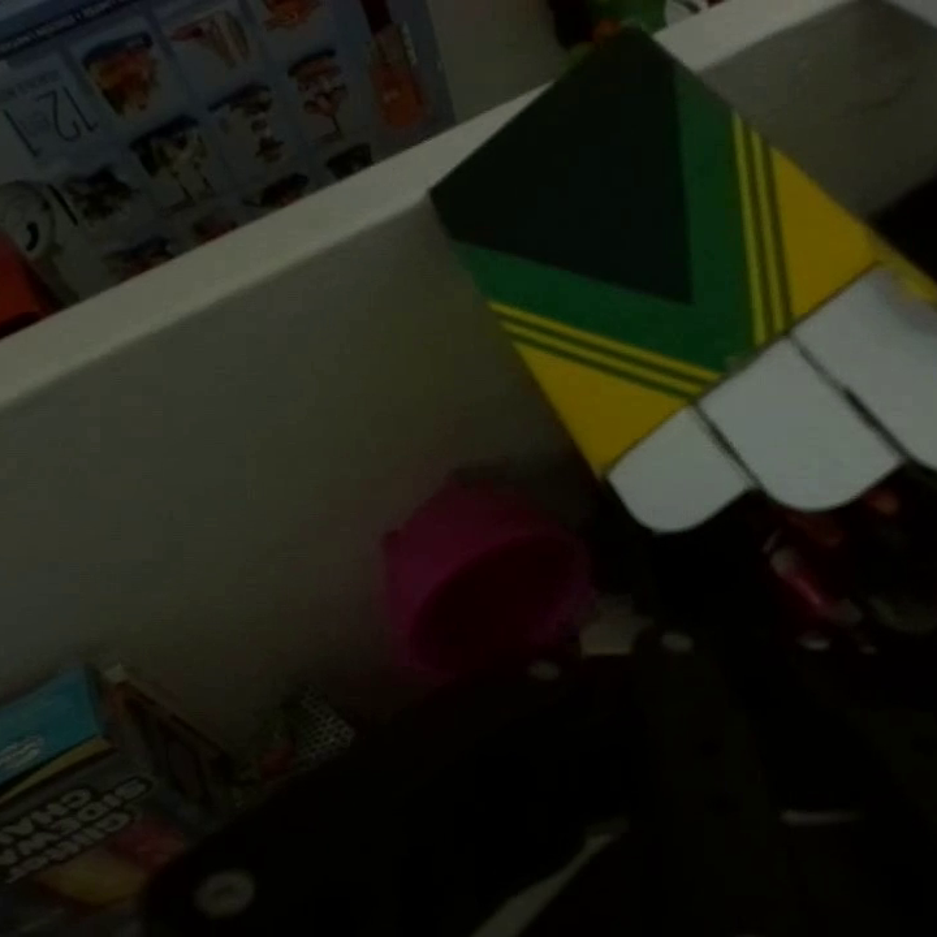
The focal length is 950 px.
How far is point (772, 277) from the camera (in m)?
0.17
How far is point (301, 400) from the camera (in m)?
0.22
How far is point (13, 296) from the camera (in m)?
0.40
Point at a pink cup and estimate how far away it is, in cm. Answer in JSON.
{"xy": [463, 574], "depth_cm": 25.9}
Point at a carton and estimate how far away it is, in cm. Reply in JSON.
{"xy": [672, 247], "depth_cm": 17.4}
